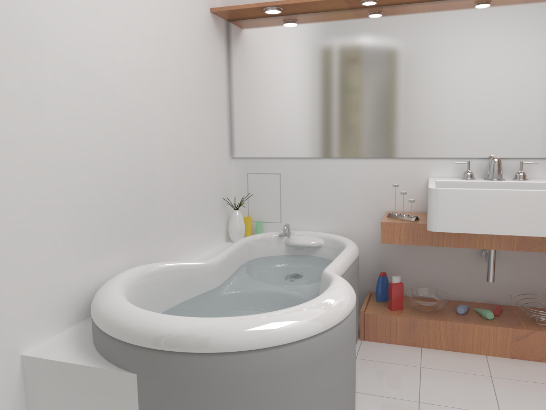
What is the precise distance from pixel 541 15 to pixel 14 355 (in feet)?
9.55

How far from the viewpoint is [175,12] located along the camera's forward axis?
2.46 m

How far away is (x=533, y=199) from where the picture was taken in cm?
219

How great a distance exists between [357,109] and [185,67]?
1062 millimetres

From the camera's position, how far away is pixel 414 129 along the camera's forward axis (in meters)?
2.82

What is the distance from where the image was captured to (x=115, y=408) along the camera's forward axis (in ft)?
4.89

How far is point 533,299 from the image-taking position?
9.07 ft

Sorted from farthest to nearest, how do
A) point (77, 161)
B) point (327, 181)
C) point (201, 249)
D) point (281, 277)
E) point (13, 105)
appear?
point (327, 181) > point (201, 249) > point (281, 277) > point (77, 161) > point (13, 105)

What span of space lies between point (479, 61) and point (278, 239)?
5.16ft

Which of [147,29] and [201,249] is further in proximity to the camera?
[201,249]

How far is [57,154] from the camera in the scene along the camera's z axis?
1711 millimetres

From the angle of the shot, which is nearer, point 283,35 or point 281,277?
point 281,277

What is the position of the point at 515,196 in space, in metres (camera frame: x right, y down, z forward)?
(1.14, -0.04, 2.22)

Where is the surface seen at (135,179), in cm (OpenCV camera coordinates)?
(-63, -12, 217)

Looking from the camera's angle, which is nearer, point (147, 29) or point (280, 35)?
point (147, 29)

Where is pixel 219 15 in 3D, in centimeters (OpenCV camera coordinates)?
(-33, -117, 293)

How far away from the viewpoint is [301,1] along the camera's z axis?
8.72 feet

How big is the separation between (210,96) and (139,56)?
2.44ft

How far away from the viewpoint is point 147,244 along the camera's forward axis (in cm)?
228

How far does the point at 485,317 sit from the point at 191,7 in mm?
2368

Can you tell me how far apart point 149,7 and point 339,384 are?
6.06 ft

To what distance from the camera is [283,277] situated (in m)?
2.57

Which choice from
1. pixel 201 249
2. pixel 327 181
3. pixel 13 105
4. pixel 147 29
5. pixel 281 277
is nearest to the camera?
pixel 13 105
